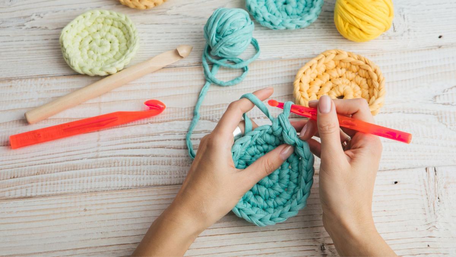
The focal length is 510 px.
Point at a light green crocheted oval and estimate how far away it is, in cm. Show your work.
Pixel: (98, 42)
Opposite edges: (61, 48), (137, 35)
Apparent size = √((137 − 61)² + (48 − 35)²) = 77 px
Physical size ≈ 7.5 cm
Distance = focal length × physical size ÷ apparent size = 510 × 7.5 ÷ 77 = 49.7 cm
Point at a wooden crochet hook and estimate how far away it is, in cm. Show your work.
Pixel: (106, 84)
Opposite edges: (27, 118), (191, 47)
Apparent size = √((191 − 27)² + (118 − 47)²) = 179 px
Physical size ≈ 16.8 cm
Distance = focal length × physical size ÷ apparent size = 510 × 16.8 ÷ 179 = 47.9 cm
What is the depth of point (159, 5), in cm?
51.7
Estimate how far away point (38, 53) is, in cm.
50.3
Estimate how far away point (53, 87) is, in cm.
49.1
